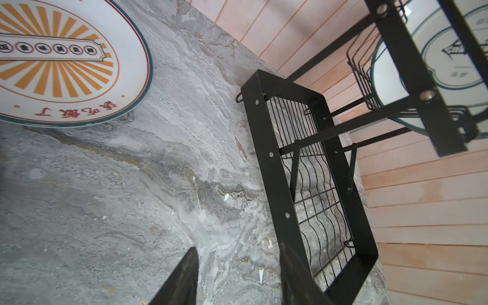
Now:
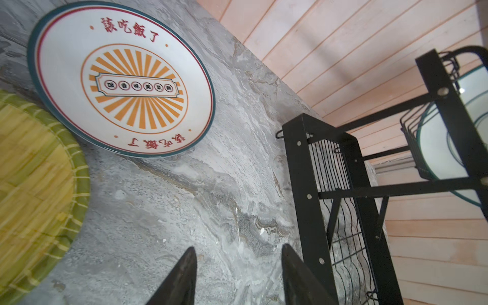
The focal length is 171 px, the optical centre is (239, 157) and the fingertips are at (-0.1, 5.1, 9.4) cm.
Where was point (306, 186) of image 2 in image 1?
[267, 145]
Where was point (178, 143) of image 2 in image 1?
[107, 111]
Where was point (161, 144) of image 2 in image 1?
[84, 113]
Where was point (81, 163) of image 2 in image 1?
out of view
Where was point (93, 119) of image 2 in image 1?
out of view
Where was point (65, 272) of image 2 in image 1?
out of view
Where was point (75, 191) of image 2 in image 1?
out of view
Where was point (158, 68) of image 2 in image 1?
[73, 28]
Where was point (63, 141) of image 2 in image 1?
out of view
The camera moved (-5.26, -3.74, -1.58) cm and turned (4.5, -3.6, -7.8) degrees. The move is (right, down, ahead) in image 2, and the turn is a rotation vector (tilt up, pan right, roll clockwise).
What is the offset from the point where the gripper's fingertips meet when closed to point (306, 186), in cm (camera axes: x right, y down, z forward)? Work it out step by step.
Same point in image 1: (267, 145)
Lens distortion: small
With the camera's turn undone = (267, 145) rotated by (-4.5, 3.6, 7.8) degrees = (279, 163)
Disparity in x = 279 - 306 = -27 px
Pixels from centre = 279 - 239 = 40 px
Depth = (focal length * move right - pixels from centre * move ahead) / disparity = (171 * (-5.26) - 40 * (-1.58)) / (-27) = (-899.46 - (-63.2)) / (-27) = -836.26 / (-27) = 31.0 cm
Right of the camera: about 12.1 cm
Down from the camera: about 5.0 cm
Offset = (right, down, depth) - fingertips = (12.1, 5.0, 31.0) - (-0.1, 5.1, 9.4) = (12.2, -0.1, 21.6) cm
Between the fingers? no
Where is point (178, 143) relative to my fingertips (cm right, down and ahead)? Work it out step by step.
Same point in image 1: (107, 111)
Lens distortion: small
With the camera's turn undone = (107, 111) rotated by (-4.5, 3.6, 7.8) degrees = (132, 111)
Disparity in x = 132 - 178 = -46 px
Pixels from centre = 132 - 239 = -107 px
Depth = (focal length * move right - pixels from centre * move ahead) / disparity = (171 * (-5.26) - (-107) * (-1.58)) / (-46) = (-899.46 - 169.06) / (-46) = -1068.52 / (-46) = 23.2 cm
Right of the camera: about -8.3 cm
Down from the camera: about -1.7 cm
Offset = (right, down, depth) - fingertips = (-8.3, -1.7, 23.2) - (-0.1, 5.1, 9.4) = (-8.2, -6.8, 13.8) cm
Between the fingers? no
